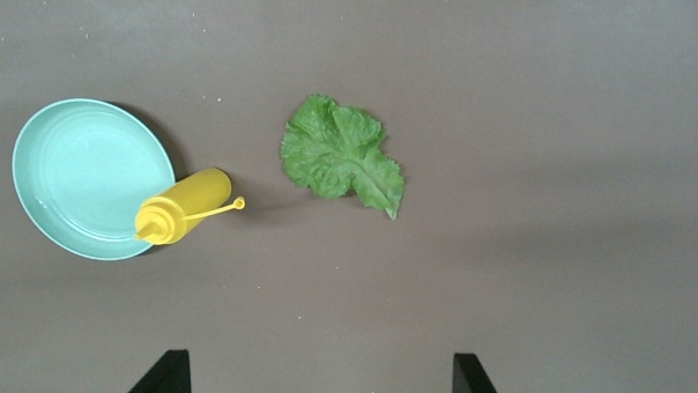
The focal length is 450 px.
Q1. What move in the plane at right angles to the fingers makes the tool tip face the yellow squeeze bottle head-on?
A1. left by 155 mm, up by 19 mm

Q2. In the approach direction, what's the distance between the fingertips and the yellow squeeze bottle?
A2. 243 mm

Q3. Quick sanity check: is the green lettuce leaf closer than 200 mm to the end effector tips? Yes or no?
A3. no

